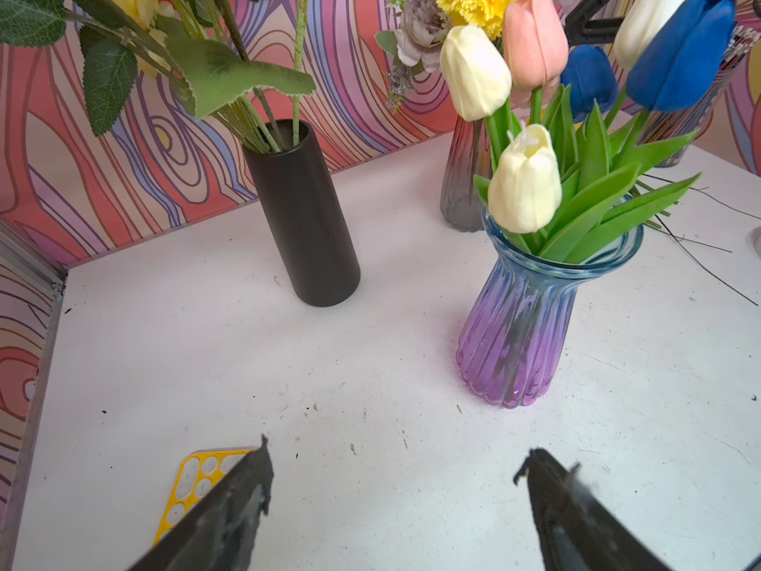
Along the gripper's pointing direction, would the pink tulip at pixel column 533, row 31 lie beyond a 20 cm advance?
No

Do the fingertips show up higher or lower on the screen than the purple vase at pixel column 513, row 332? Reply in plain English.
The fingertips are lower in the camera image.

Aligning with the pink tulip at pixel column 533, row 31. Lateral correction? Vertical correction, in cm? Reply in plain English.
Move 7 cm to the right and 12 cm up to align with the pink tulip at pixel column 533, row 31.

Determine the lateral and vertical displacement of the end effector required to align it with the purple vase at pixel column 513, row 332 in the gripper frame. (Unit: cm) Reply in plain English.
To line the gripper up with the purple vase at pixel column 513, row 332 in its own frame, it should move 10 cm to the right and 7 cm down.

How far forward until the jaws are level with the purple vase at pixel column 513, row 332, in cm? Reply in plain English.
16 cm or so.

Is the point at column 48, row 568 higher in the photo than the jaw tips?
No.

